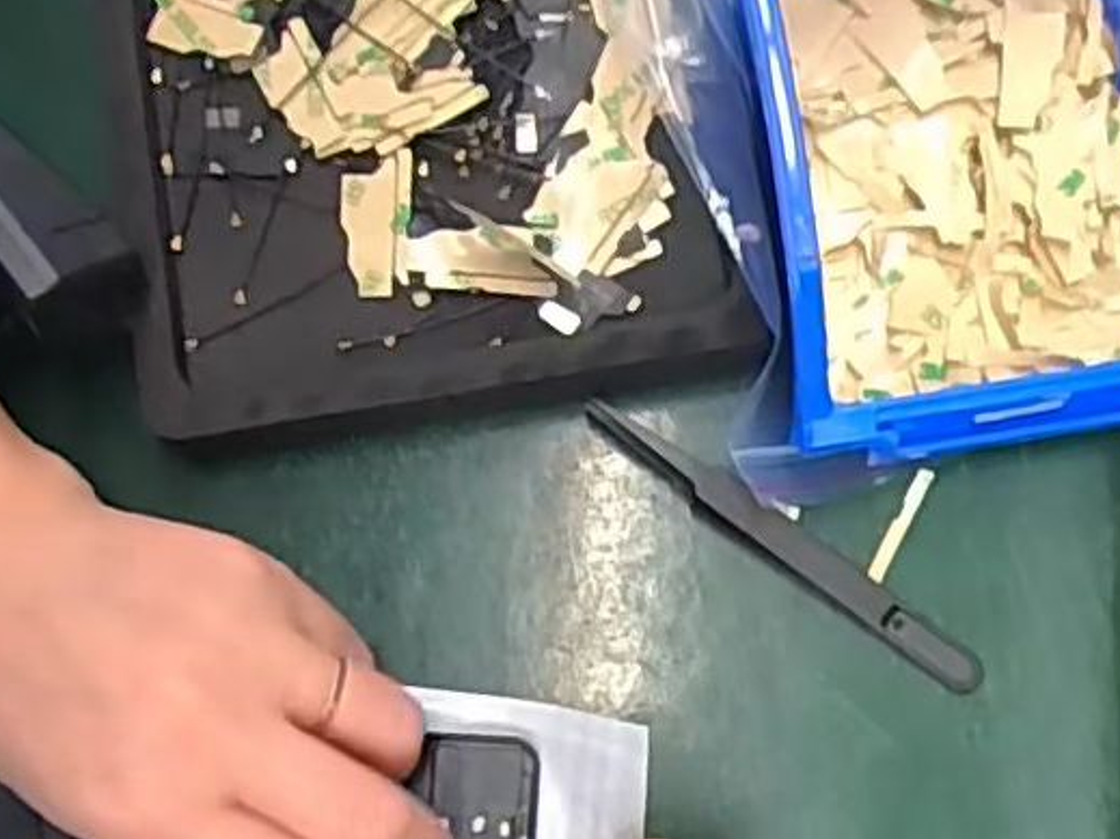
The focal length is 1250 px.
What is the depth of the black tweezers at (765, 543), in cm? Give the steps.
Opposite edges: (593, 403), (979, 687)
Actual span parallel to the image plane ≈ 11.7 cm
Apparent span = sqrt((979 - 593)^2 + (687 - 403)^2) = 479 px
Distance = focal length * actual span / apparent span = 1250 * 11.7 / 479 = 30.5 cm
